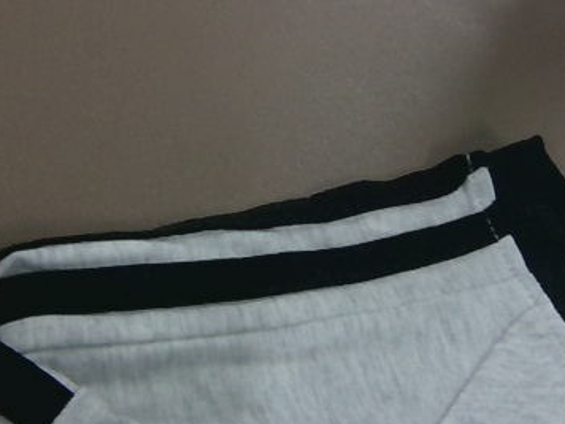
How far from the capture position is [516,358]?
0.730 feet

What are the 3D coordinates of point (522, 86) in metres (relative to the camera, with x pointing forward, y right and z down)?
(0.276, 0.092, -0.048)

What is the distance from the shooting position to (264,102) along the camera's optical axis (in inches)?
9.39

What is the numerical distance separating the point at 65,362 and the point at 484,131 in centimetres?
16.1

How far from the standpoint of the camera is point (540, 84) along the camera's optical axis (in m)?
0.279

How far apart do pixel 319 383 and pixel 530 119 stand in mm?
134

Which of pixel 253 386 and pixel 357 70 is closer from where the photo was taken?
pixel 253 386

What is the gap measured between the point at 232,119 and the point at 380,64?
0.062m

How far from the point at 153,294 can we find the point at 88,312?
0.67 inches

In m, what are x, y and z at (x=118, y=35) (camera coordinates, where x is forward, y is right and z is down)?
(0.233, -0.052, -0.056)

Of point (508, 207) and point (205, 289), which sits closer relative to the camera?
point (205, 289)

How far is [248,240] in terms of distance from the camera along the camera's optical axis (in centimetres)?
21.2

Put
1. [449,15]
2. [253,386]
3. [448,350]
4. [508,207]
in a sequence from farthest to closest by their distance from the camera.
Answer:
[449,15] > [508,207] > [448,350] > [253,386]

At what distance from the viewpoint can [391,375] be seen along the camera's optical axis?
20.9 centimetres

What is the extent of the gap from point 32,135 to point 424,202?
12.1 centimetres

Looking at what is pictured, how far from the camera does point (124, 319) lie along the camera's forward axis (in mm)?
193

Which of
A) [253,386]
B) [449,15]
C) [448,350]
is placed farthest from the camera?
[449,15]

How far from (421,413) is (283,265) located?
56mm

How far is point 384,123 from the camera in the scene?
0.250 meters

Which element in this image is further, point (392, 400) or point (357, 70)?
point (357, 70)

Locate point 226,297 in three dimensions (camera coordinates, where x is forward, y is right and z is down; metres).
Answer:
(0.203, -0.015, 0.023)

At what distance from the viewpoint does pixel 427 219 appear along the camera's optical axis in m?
0.234

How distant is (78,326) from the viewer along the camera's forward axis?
18.9 centimetres
